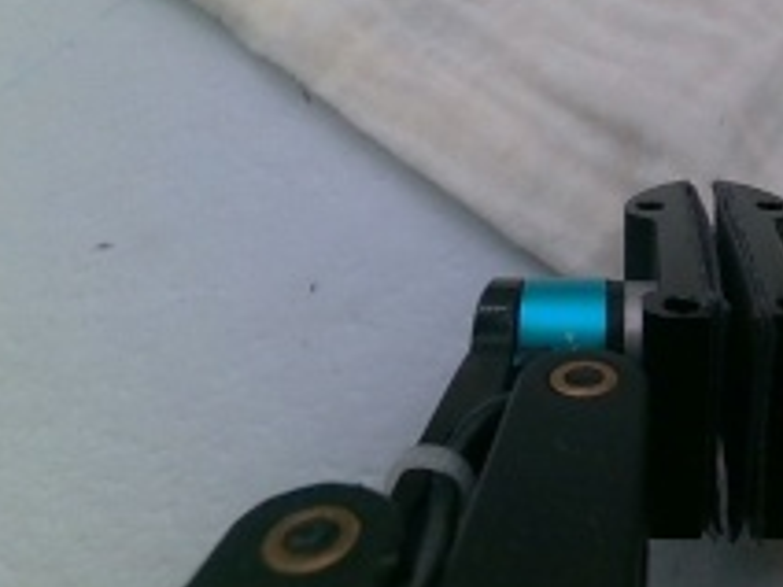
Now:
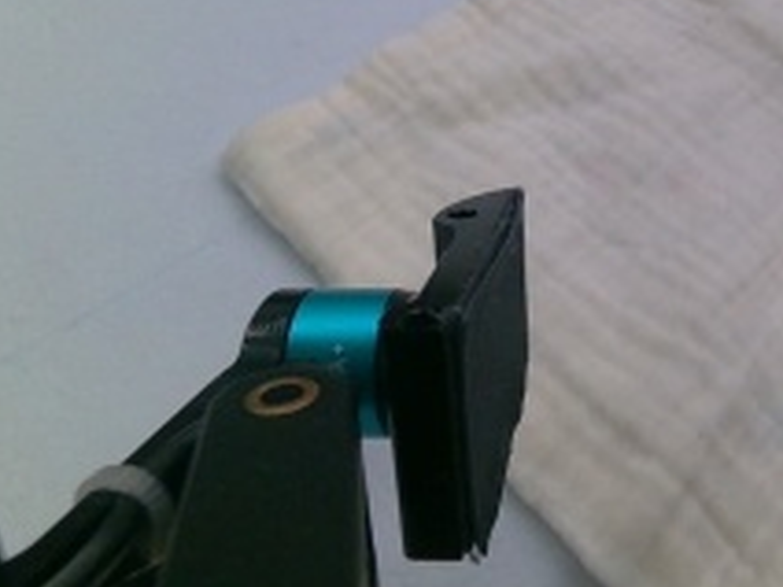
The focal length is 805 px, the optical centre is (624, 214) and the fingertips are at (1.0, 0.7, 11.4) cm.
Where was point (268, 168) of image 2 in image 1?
out of view
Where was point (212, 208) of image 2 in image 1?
out of view
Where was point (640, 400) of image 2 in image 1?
[639, 90]
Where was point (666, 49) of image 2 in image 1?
out of view
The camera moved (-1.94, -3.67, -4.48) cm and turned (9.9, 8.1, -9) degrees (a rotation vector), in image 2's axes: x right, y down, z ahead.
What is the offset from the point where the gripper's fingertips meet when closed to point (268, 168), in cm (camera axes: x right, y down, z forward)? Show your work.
In image 1: out of view, so can't triangulate
Depth by eye ≈ 19.7 cm
Right of the camera = (x - centre x) · depth / focal length = (268 - 624) · 19.7 / 805 = -8.7 cm
Down from the camera = (y - centre y) · depth / focal length = (168 - 214) · 19.7 / 805 = -1.1 cm
From the fingertips = (right, down, depth) - fingertips = (-8.7, -1.1, 19.7) - (1.0, 0.7, 11.4) = (-9.7, -1.8, 8.3) cm
Is that point where the fingertips would close? no
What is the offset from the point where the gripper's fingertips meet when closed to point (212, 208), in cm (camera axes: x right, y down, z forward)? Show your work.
In image 1: out of view, so can't triangulate
Depth by eye ≈ 18.8 cm
Right of the camera = (x - centre x) · depth / focal length = (212 - 624) · 18.8 / 805 = -9.6 cm
Down from the camera = (y - centre y) · depth / focal length = (208 - 214) · 18.8 / 805 = -0.1 cm
From the fingertips = (right, down, depth) - fingertips = (-9.6, -0.1, 18.8) - (1.0, 0.7, 11.4) = (-10.6, -0.8, 7.4) cm
Is that point where the fingertips would close? no
